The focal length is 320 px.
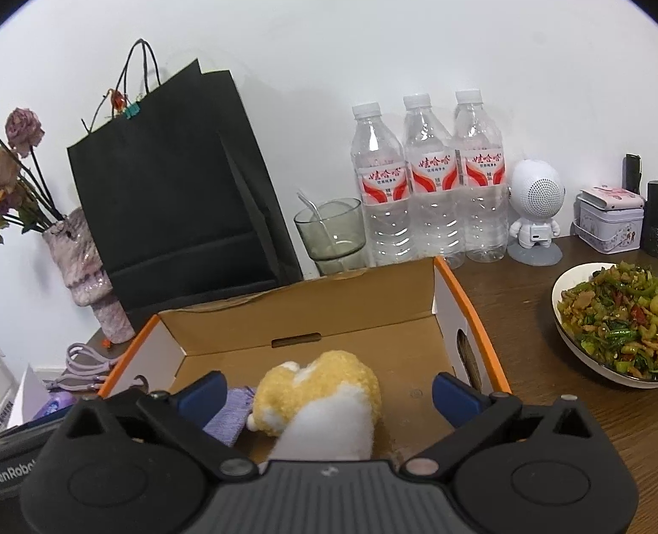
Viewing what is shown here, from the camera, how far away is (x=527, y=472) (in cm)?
4.3

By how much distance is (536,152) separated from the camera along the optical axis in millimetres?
359

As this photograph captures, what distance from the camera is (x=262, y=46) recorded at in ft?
1.108

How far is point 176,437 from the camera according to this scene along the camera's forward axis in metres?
0.060

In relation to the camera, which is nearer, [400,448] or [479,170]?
[400,448]

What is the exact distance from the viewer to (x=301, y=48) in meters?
0.338

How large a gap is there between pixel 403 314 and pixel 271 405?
0.173 meters

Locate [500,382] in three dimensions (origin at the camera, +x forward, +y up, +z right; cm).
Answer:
(14.7, -6.1, 9.5)

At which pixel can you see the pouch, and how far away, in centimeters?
(229, 417), 23.2 centimeters

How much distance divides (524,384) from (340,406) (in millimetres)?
163

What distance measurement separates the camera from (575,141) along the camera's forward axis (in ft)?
1.104

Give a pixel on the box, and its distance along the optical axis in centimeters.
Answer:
[313, 316], 33.0 centimeters

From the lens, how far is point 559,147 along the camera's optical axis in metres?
0.348

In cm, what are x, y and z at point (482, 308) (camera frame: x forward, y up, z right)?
(31.7, -4.3, 16.9)

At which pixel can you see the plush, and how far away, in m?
(324, 393), 0.182 m

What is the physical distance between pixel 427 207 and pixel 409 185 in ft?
0.114

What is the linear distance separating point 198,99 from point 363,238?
0.836 feet

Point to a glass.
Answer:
[331,233]

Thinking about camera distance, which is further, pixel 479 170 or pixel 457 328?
pixel 479 170

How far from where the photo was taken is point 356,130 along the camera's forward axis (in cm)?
36.4

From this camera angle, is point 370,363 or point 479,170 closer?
point 370,363
